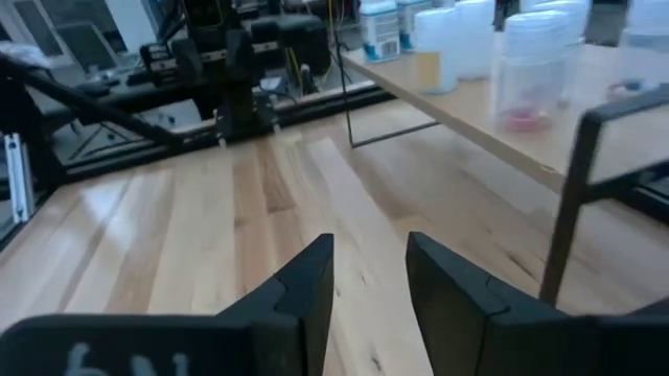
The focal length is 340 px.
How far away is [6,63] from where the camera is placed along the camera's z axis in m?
0.512

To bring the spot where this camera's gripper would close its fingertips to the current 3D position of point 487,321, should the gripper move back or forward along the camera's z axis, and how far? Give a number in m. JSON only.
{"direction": "back", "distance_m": 0.051}

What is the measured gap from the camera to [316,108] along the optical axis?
0.716m

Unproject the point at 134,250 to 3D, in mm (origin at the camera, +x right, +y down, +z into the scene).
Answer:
(-254, 76, 421)

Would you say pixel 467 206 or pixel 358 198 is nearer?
pixel 467 206

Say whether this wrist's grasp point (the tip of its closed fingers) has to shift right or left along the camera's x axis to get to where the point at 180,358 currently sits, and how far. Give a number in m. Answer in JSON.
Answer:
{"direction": "left", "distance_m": 0.028}

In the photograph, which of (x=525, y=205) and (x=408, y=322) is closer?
(x=408, y=322)

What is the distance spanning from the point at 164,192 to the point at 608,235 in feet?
1.903

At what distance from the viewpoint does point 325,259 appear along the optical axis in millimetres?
86

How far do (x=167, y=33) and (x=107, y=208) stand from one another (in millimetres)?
281

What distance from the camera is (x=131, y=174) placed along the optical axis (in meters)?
0.620

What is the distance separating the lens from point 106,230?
46.9 centimetres

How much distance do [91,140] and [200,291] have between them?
533 millimetres

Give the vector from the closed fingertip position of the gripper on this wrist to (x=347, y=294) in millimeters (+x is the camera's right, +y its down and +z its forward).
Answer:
(-1, 78, 205)

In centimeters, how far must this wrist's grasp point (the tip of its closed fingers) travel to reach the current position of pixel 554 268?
13.7

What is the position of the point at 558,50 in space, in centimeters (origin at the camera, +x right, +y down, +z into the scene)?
(12.4, -7.8, 18.9)

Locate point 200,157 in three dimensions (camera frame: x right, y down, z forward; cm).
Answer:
(-25.7, -6.1, 63.5)

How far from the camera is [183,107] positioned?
946 mm

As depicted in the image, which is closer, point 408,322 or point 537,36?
point 537,36

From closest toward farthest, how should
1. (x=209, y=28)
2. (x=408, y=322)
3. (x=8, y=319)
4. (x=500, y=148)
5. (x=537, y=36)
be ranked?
(x=537, y=36) → (x=500, y=148) → (x=408, y=322) → (x=8, y=319) → (x=209, y=28)

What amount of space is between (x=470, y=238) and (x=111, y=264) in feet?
1.361

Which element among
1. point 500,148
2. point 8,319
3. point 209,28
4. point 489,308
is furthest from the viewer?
point 209,28

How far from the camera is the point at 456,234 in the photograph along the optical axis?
358mm

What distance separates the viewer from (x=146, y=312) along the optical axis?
0.332 meters

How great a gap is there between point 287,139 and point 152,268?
338 millimetres

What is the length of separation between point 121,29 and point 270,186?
3.192 metres

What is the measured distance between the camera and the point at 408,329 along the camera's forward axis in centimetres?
27.4
